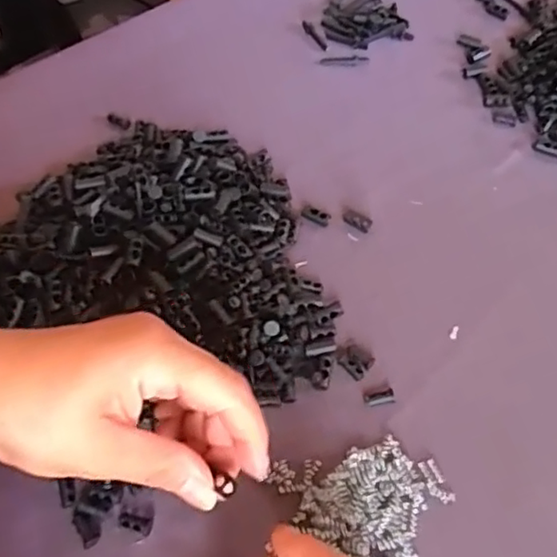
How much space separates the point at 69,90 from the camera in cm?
45.2

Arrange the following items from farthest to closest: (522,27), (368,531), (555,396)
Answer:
1. (522,27)
2. (555,396)
3. (368,531)

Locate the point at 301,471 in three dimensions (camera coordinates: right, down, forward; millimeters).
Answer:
(13, 100, 337)

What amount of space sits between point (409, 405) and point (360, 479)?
0.051 meters

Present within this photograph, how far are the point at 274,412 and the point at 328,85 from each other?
24.6 cm

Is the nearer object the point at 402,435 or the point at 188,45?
the point at 402,435

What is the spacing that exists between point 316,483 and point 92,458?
0.123 metres

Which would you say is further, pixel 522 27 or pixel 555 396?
pixel 522 27

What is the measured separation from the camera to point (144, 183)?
1.237ft

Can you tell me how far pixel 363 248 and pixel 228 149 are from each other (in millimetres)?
114

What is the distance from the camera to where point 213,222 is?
0.373m

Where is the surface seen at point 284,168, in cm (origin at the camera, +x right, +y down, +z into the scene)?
(0.5, -7.6, 41.6)

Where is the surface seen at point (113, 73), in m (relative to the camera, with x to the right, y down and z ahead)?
(-0.124, -0.155, 0.456)

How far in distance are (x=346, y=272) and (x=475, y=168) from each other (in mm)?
127

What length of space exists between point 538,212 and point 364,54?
0.590 ft

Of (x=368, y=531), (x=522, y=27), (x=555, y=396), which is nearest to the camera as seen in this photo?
(x=368, y=531)

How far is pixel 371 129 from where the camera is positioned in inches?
17.19

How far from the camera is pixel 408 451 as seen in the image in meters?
0.344

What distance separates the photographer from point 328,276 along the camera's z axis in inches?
15.22

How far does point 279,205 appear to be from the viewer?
0.397 metres

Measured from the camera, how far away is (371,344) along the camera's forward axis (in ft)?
1.206

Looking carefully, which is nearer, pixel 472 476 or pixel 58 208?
pixel 472 476

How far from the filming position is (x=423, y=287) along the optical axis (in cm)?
38.7
